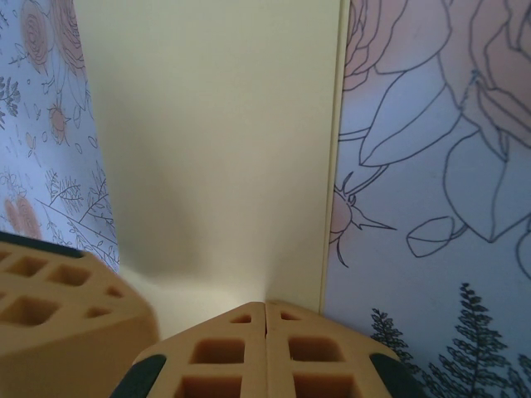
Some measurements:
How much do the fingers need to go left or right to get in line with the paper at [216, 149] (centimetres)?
left by 1.4 centimetres
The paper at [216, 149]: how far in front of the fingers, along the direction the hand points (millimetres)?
about 16 millimetres
